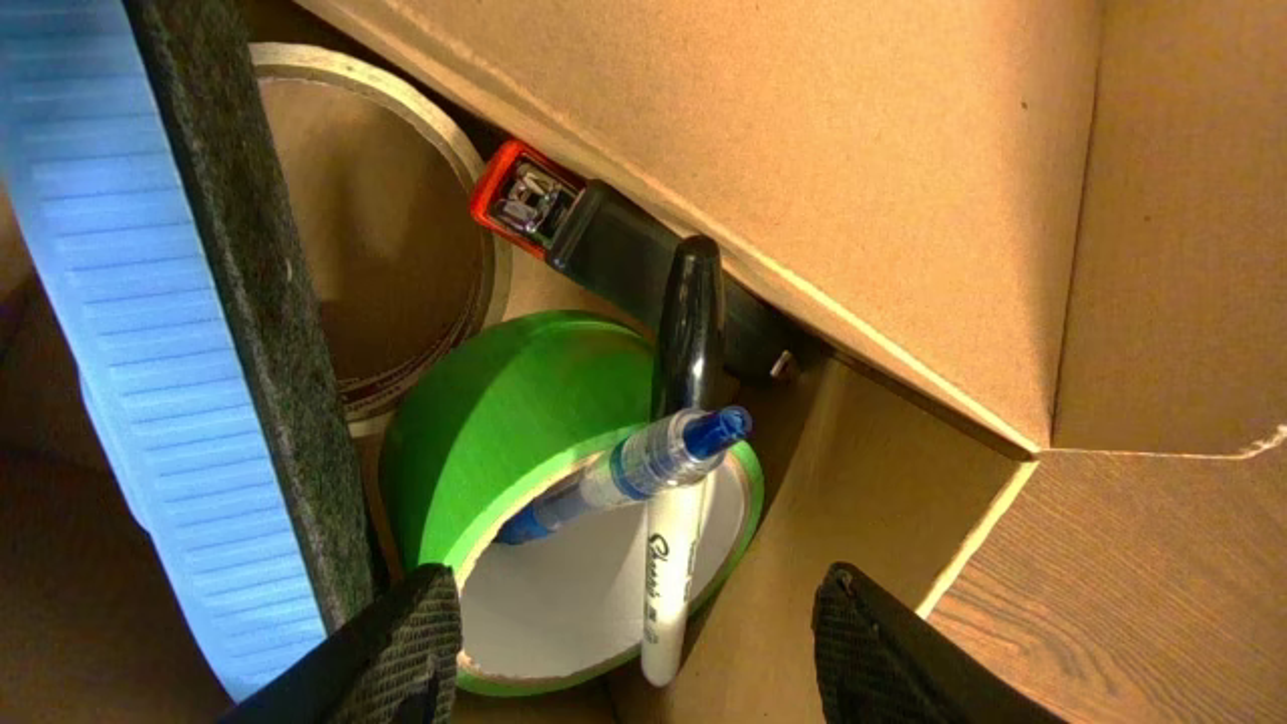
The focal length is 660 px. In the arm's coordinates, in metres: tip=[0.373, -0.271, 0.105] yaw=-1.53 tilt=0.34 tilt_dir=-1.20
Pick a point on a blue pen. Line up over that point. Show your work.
Blue pen: at (664, 459)
Where the gripper would land: (576, 467)
Error right in the image ≈ 0.010 m
Error up in the image ≈ 0.011 m
Image right, in the arm's axes = (cos(yaw), sin(yaw)) = (cos(-1.53), sin(-1.53)) = (0.041, -0.999)
Image up, in the arm's axes = (-sin(yaw), cos(yaw)) = (0.999, 0.041)
Move = error right × image right + error up × image up = 0.010 × (0.041, -0.999) + 0.011 × (0.999, 0.041) = (0.011, -0.010) m
Target = tip + move = (0.373, -0.271) + (0.011, -0.010) = (0.384, -0.281) m
Length of the move = √(0.011² + (-0.010)²) = 0.015 m
Lined up to begin with (within 0.02 m)? 0.015 < 0.02, so yes
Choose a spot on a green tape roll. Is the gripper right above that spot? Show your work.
Green tape roll: at (529, 401)
Where the gripper would land: (576, 467)
Error right in the image ≈ -0.007 m
Error up in the image ≈ 0.008 m
Image right, in the arm's axes = (cos(yaw), sin(yaw)) = (cos(-1.53), sin(-1.53)) = (0.041, -0.999)
Image up, in the arm's axes = (-sin(yaw), cos(yaw)) = (0.999, 0.041)
Move = error right × image right + error up × image up = -0.007 × (0.041, -0.999) + 0.008 × (0.999, 0.041) = (0.008, 0.007) m
Target = tip + move = (0.373, -0.271) + (0.008, 0.007) = (0.381, -0.264) m
Length of the move = √(0.008² + 0.007²) = 0.011 m
Lined up (within 0.02 m)? 0.011 < 0.02, so yes
